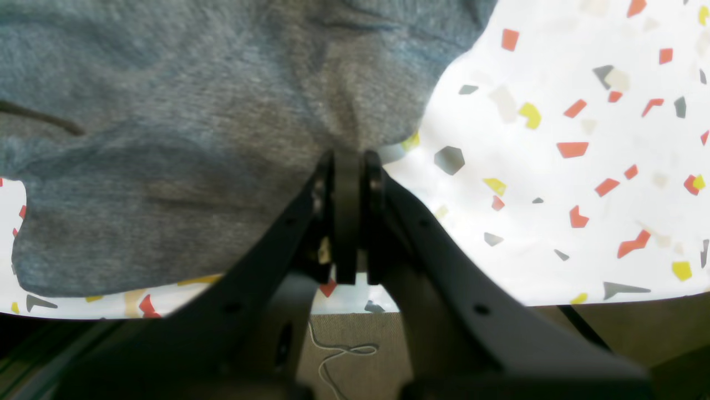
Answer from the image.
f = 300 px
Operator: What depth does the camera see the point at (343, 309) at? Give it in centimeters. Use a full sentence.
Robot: From the viewpoint of this photo, the point at (343, 309) is 15.0 cm away.
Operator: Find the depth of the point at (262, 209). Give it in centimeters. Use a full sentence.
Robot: The z-distance from the camera to the point at (262, 209) is 13.4 cm.
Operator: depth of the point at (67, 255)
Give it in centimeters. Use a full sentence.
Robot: Looking through the camera, the point at (67, 255) is about 13.4 cm away.
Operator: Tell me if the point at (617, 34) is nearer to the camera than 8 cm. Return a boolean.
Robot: False
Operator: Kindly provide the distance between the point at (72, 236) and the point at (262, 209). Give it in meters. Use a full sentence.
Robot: Measured point to point, the point at (72, 236) and the point at (262, 209) are 0.085 m apart.
